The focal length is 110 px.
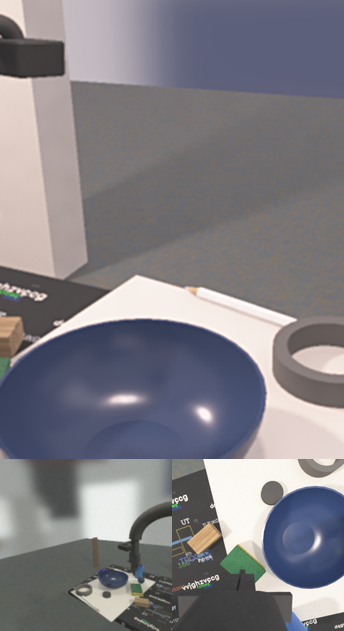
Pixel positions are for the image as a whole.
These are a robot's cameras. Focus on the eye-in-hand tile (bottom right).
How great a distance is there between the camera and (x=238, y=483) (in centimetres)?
24.2

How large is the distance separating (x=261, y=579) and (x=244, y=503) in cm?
18.3

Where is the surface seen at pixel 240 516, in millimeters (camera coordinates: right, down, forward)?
(-40, -64, 250)

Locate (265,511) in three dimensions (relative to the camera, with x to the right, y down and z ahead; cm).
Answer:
(1.6, -7.7, 25.3)

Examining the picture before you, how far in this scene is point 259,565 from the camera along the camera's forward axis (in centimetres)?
23.7

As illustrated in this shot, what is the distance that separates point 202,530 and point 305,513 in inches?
8.90

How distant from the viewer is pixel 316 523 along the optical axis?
0.26 meters

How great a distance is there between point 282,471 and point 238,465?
9.7 cm

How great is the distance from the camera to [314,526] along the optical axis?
0.26 m

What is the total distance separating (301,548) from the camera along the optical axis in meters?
0.27

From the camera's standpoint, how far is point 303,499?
22.6cm

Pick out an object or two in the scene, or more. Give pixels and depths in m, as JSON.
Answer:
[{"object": "cap", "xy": [271, 492], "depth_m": 0.238}, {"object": "block", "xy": [204, 538], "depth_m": 0.227}, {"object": "sponge", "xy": [242, 562], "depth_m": 0.233}, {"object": "bowl", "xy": [312, 537], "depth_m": 0.264}]

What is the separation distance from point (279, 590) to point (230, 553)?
6.04 inches

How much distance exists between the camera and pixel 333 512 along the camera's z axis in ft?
0.77

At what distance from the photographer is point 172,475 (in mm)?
922
